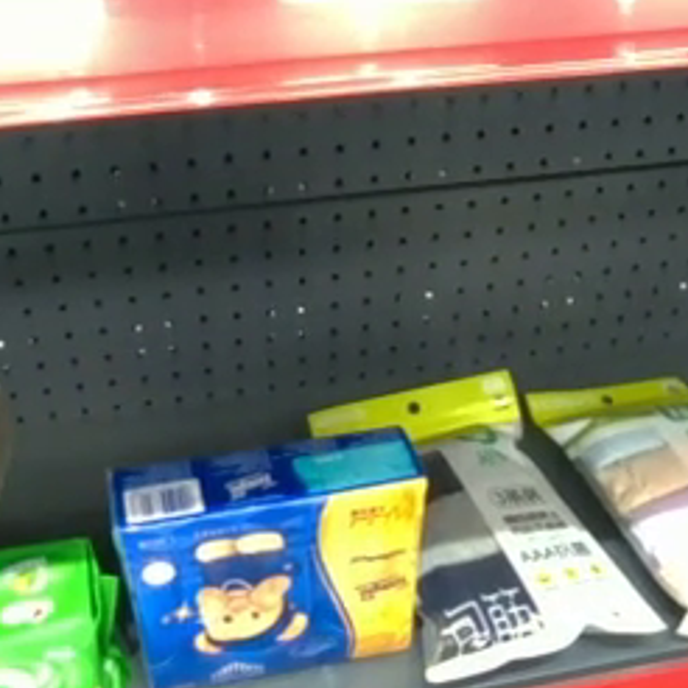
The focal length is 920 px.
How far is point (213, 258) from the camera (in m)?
0.602
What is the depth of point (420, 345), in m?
0.680
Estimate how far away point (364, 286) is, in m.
0.638
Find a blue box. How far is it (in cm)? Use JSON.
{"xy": [272, 535], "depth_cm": 47.0}
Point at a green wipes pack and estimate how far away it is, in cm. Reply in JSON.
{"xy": [34, 681], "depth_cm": 47.3}
